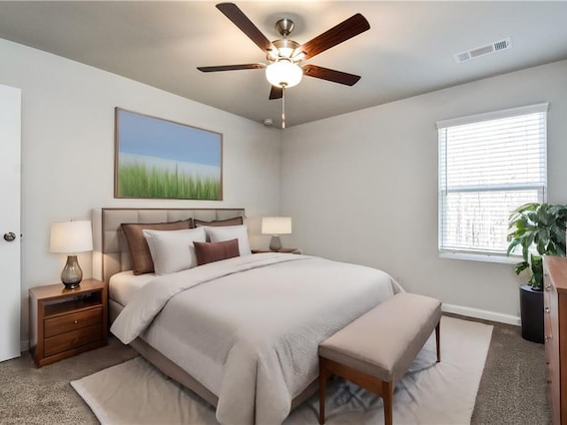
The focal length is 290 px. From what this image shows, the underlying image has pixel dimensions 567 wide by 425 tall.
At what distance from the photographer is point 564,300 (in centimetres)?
128

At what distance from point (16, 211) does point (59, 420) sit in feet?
5.58

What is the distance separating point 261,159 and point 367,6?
2997mm

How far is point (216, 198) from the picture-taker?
13.6ft

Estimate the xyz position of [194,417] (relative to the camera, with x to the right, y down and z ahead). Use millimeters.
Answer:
(-533, 1225, 1736)

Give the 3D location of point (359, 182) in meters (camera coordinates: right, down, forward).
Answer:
(1.10, -0.44, 4.19)

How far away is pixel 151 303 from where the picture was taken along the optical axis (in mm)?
2065

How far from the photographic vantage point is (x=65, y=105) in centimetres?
279

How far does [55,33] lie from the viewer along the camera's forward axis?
2.39 meters

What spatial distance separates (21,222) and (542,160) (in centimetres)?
494

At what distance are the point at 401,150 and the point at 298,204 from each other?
1.82 m

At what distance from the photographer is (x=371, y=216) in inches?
161

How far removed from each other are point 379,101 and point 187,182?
2.74 meters

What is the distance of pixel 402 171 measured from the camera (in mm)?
3810

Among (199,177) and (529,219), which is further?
(199,177)

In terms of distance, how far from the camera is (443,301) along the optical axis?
11.6 feet

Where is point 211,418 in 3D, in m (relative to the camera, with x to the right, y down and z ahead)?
(-0.43, 1.23, 1.73)

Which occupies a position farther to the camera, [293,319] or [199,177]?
[199,177]

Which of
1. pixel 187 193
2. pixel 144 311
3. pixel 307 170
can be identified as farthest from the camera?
pixel 307 170

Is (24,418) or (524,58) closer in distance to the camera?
(24,418)

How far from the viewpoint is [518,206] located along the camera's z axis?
3.05 meters

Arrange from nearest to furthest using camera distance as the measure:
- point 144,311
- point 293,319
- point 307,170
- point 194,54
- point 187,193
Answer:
point 293,319, point 144,311, point 194,54, point 187,193, point 307,170

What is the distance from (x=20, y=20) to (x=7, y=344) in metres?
2.58
